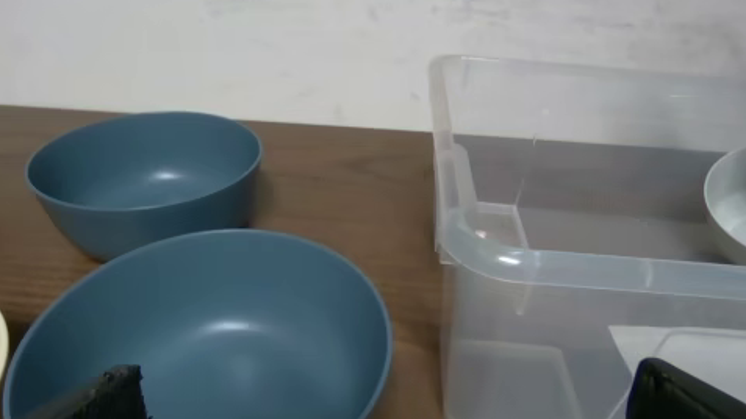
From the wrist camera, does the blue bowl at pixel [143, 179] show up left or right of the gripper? With respect to the fingers, the blue bowl at pixel [143, 179] is located on the left.
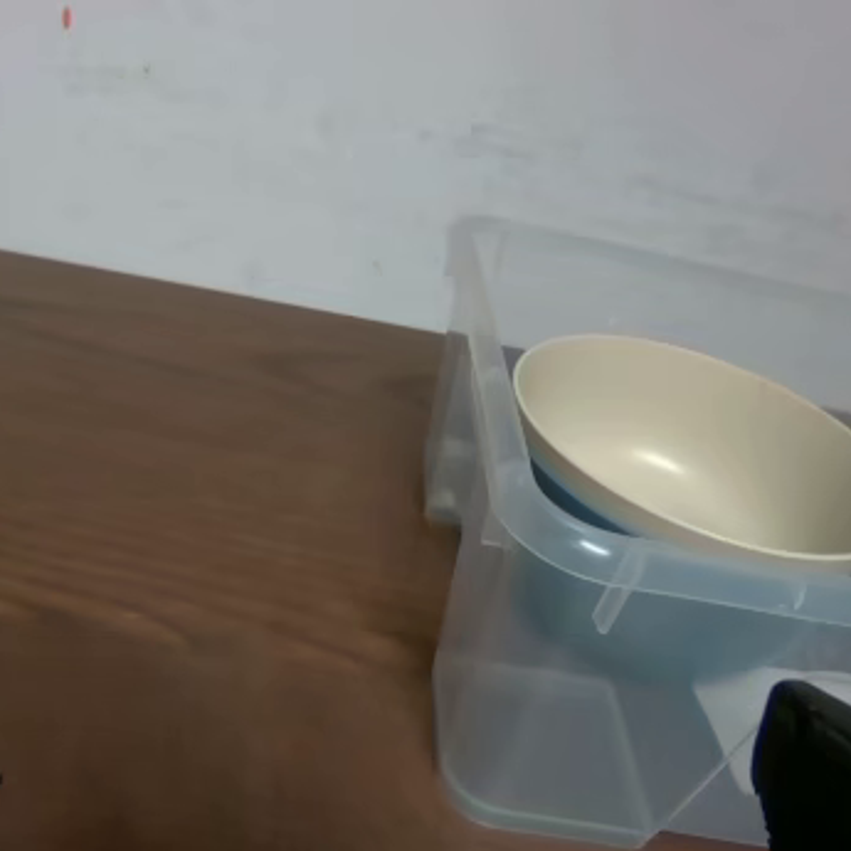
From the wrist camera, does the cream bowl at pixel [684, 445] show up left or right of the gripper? With respect to the fingers, the cream bowl at pixel [684, 445] is located on the right.
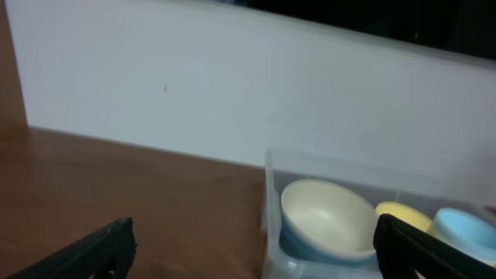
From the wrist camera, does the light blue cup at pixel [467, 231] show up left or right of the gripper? With respect to the fingers, the light blue cup at pixel [467, 231] is located on the right.
